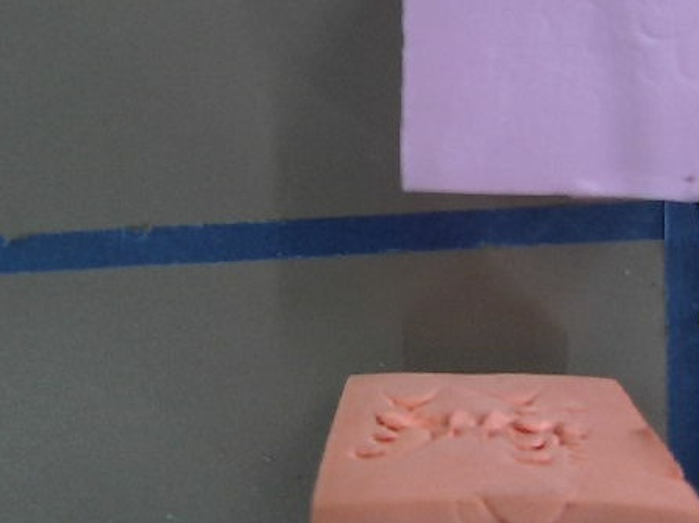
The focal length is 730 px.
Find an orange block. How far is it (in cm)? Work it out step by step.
Location: (441, 462)
Opposite edges: (323, 461), (673, 461)
Apparent size = 673 - 323 = 350 px
Real size ≈ 5.9 cm
Depth = focal length * real size / apparent size = 730 * 5.9 / 350 = 12.3 cm
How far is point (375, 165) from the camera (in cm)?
17.7
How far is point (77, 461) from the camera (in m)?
0.18
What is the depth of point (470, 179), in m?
0.12
